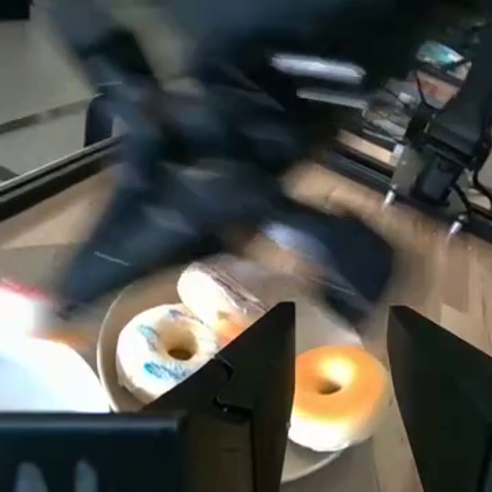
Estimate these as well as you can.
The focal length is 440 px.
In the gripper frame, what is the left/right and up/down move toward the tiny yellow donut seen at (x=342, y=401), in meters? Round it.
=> right: 0.01 meters; down: 0.14 meters
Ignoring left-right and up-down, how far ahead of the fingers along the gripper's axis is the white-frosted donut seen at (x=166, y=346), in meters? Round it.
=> around 0.17 meters
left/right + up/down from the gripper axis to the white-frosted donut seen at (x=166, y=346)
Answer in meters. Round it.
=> left: 0.11 meters; down: 0.11 meters
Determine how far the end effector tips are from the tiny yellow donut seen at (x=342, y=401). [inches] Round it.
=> around 8 inches
